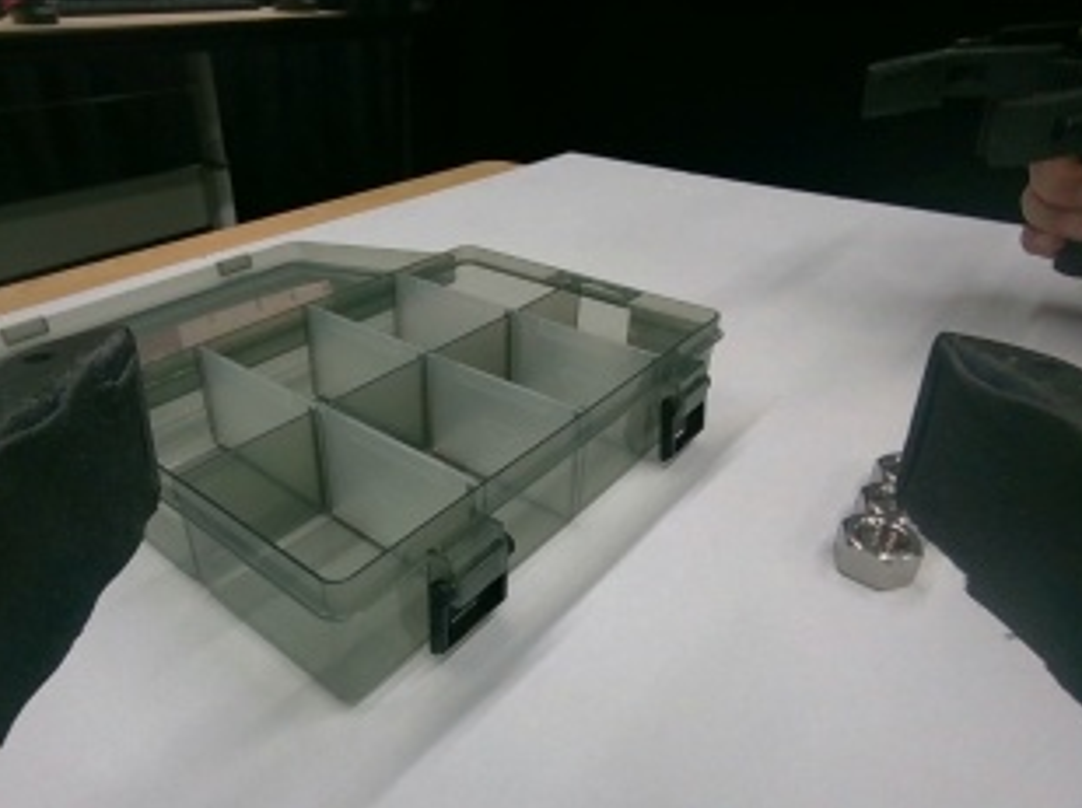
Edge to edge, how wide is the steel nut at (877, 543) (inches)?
0.9 inches
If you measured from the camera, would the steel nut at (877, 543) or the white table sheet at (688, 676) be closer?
The white table sheet
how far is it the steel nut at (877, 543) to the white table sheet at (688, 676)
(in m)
0.079 metres
